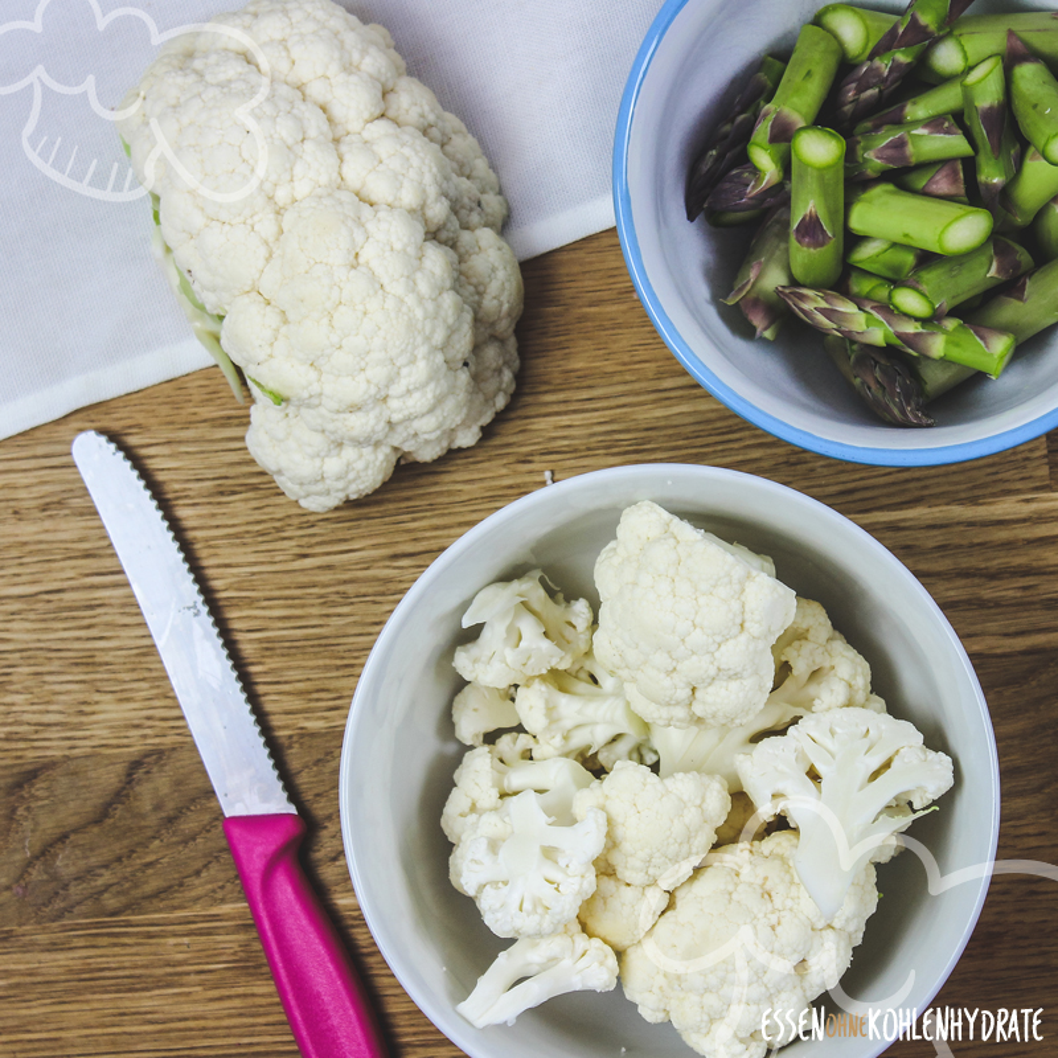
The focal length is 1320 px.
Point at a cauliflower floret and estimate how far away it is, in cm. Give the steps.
Pixel: (685, 620)
Edge pixels: (622, 515), (746, 721)
Size in the image = √((746 - 622)² + (721 - 515)²) = 240 px
Real size ≈ 5.7 cm
Depth = focal length · real size / size in the image = 1320 · 5.7 / 240 = 31.4 cm
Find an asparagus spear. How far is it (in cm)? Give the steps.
Pixel: (901, 329)
Edge pixels: (776, 292), (1009, 356)
Size in the image = √((1009 - 776)² + (356 - 292)²) = 242 px
Real size ≈ 5.7 cm
Depth = focal length · real size / size in the image = 1320 · 5.7 / 242 = 31.1 cm
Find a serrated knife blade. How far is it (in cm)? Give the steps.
Pixel: (181, 634)
Edge pixels: (91, 433), (263, 813)
Size in the image = √((263 - 91)² + (813 - 433)²) = 417 px
Real size ≈ 11.7 cm
Depth = focal length · real size / size in the image = 1320 · 11.7 / 417 = 37.0 cm
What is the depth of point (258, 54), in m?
0.339
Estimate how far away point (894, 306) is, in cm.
31.1
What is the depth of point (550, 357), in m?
0.369
